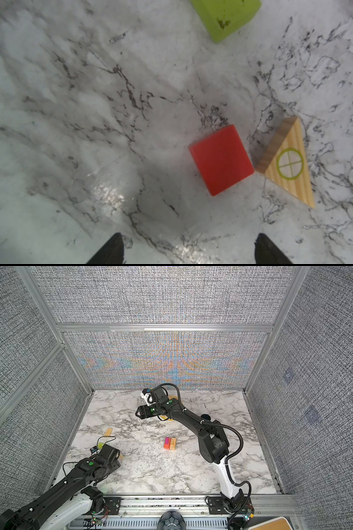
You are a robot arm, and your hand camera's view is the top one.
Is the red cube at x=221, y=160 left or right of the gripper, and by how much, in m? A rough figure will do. right: 0.02
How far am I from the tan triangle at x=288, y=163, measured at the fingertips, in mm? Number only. 74
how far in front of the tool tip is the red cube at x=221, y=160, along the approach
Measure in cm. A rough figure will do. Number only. 3
